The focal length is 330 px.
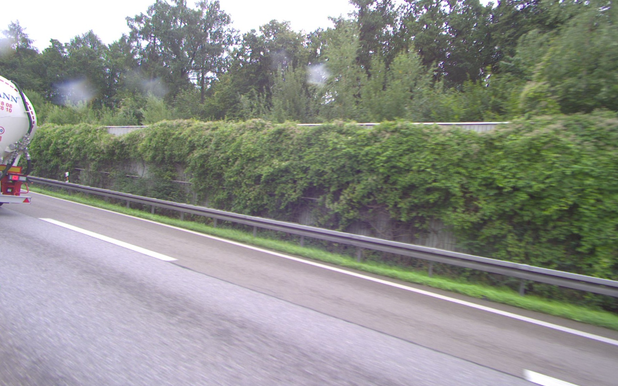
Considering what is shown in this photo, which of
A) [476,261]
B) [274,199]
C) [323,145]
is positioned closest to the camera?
[476,261]

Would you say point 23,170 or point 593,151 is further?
point 23,170

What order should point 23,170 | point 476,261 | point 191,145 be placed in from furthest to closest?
point 191,145 > point 23,170 > point 476,261

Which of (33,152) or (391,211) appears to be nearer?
(33,152)

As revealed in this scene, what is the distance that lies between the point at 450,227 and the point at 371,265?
2.90 meters

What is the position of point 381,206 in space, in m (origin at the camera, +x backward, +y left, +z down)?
(-10.88, -2.38, 0.42)

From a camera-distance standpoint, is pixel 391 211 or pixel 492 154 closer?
pixel 492 154

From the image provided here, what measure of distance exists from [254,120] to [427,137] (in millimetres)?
7355

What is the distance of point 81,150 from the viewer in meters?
21.4

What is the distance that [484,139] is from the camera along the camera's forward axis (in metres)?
9.17

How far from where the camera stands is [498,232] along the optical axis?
882 centimetres

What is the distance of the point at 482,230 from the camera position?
9641mm

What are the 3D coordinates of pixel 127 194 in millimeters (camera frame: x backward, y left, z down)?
(-15223, 8351, 70)

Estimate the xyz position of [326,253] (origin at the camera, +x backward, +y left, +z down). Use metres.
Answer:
(-9.60, -0.51, 1.70)

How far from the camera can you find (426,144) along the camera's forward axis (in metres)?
9.99

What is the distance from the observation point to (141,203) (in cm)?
1782

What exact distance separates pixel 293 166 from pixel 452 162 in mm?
5419

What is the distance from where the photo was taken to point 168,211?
16684 mm

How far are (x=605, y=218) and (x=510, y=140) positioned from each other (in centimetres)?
274

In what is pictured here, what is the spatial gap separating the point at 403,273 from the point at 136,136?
15.8 metres

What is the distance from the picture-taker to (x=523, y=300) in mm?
6780

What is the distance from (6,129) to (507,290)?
13.4 meters

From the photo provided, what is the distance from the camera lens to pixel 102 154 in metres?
20.0
